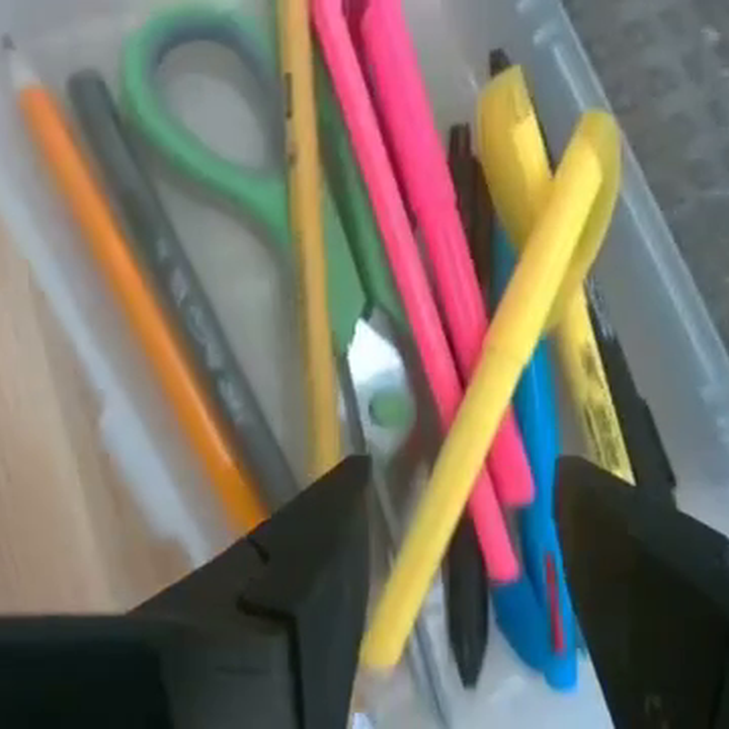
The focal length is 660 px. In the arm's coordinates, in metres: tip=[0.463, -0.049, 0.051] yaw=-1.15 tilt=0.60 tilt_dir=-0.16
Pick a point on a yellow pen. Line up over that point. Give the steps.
Yellow pen: at (322, 418)
Spot straight below the gripper: (360, 473)
Error right in the picture ≈ -0.014 m
Error up in the picture ≈ 0.013 m
Picture right, in the arm's axes = (cos(yaw), sin(yaw)) = (cos(-1.15), sin(-1.15)) = (0.408, -0.913)
Picture up, in the arm's axes = (-sin(yaw), cos(yaw)) = (0.913, 0.408)
Move = error right * picture right + error up * picture up = -0.014 * (0.408, -0.913) + 0.013 * (0.913, 0.408) = (0.006, 0.018) m
Goal = tip + move = (0.463, -0.049) + (0.006, 0.018) = (0.469, -0.031) m
Distance to move = sqrt(0.006^2 + 0.018^2) = 0.019 m
Lined up before moving (within 0.02 m)? 0.019 < 0.02, so yes
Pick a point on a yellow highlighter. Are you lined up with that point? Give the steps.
Yellow highlighter: at (559, 250)
Spot straight below the gripper: (360, 473)
Error right in the picture ≈ 0.038 m
Error up in the picture ≈ 0.052 m
Picture right, in the arm's axes = (cos(yaw), sin(yaw)) = (cos(-1.15), sin(-1.15)) = (0.408, -0.913)
Picture up, in the arm's axes = (-sin(yaw), cos(yaw)) = (0.913, 0.408)
Move = error right * picture right + error up * picture up = 0.038 * (0.408, -0.913) + 0.052 * (0.913, 0.408) = (0.063, -0.013) m
Goal = tip + move = (0.463, -0.049) + (0.063, -0.013) = (0.526, -0.062) m
Distance to move = sqrt(0.063^2 + (-0.013)^2) = 0.064 m
Lined up (within 0.02 m)? 0.064 >= 0.02, so no
